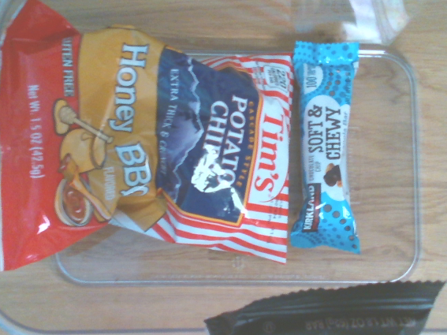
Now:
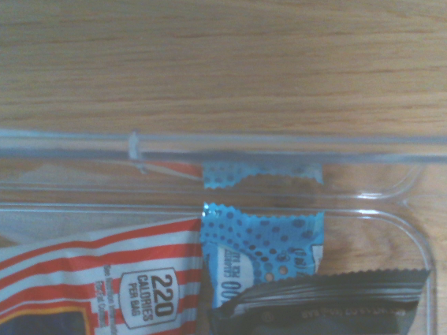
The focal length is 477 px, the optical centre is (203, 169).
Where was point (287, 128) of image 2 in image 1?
[333, 11]
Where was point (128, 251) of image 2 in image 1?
[262, 58]
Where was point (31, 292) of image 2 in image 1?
[227, 62]
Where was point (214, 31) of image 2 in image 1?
out of view
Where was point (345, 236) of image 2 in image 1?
[367, 67]
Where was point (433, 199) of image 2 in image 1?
[412, 46]
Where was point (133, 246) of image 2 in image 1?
[263, 57]
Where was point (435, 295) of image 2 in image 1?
[416, 97]
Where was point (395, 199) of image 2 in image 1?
[392, 47]
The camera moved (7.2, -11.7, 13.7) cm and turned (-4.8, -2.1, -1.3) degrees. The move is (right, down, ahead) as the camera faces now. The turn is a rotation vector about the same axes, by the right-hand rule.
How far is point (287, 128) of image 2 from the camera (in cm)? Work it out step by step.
Same point in image 1: (333, 11)
Lens distortion: small
With the camera's turn undone = (333, 11) rotated by (4.8, 2.1, 1.3) degrees = (361, -33)
Disparity in y = -33 − 128 = -161 px
Pixels from centre = -33 − 169 = -202 px
Depth = (focal length × move down − pixels from centre × move ahead) ÷ disparity = (477 × (-11.7) − (-202) × 13.7) ÷ (-161) = (-5580.9 − (-2767.4)) ÷ (-161) = -2813.5 ÷ (-161) = 17.5 cm
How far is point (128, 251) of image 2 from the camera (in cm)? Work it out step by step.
Same point in image 1: (262, 58)
Lens distortion: small
With the camera's turn undone = (262, 58) rotated by (4.8, 2.1, 1.3) degrees = (284, 16)
Disparity in y = 16 − 251 = -235 px
Pixels from centre = 16 − 169 = -153 px
Depth = (focal length × move down − pixels from centre × move ahead) ÷ disparity = (477 × (-11.7) − (-153) × 13.7) ÷ (-235) = (-5580.9 − (-2096.1)) ÷ (-235) = -3484.8 ÷ (-235) = 14.8 cm
